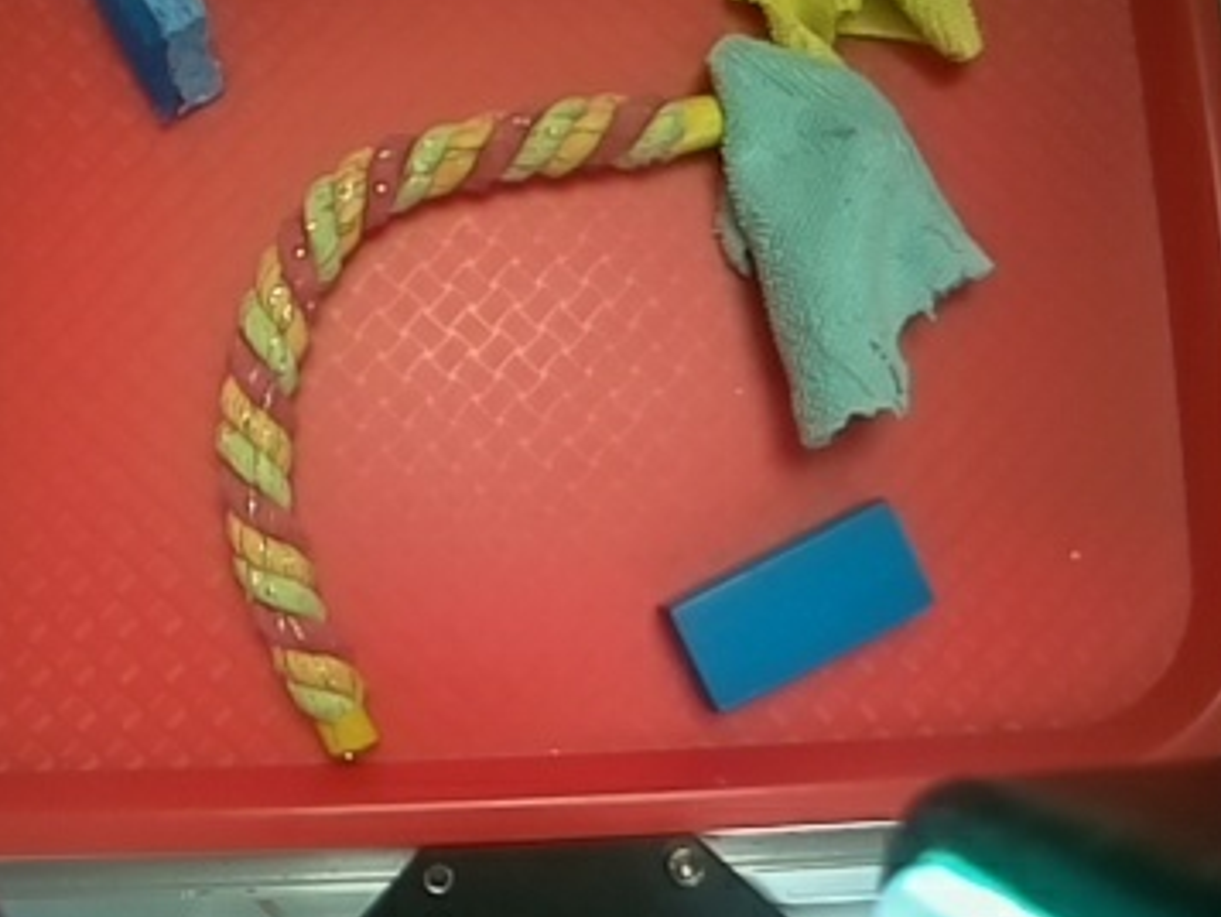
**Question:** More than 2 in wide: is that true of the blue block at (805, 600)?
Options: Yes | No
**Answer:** No

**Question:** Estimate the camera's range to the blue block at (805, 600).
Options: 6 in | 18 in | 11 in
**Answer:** 11 in

